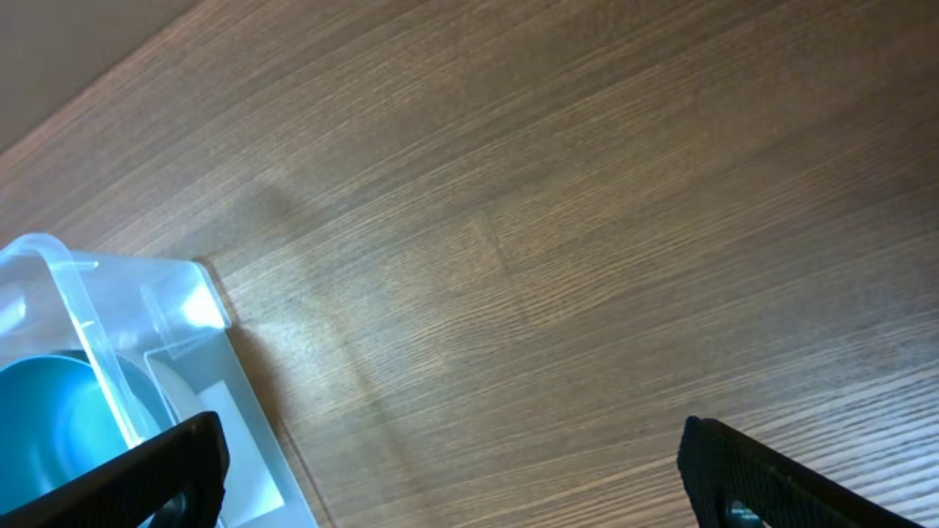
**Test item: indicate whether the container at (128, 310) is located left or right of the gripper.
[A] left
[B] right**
[A] left

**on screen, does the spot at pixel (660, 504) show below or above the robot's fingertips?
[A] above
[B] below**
[B] below

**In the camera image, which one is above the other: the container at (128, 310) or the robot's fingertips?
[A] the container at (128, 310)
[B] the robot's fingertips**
[A] the container at (128, 310)

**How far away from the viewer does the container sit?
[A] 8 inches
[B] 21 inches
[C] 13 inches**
[C] 13 inches

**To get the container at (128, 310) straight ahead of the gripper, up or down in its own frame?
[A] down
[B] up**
[A] down

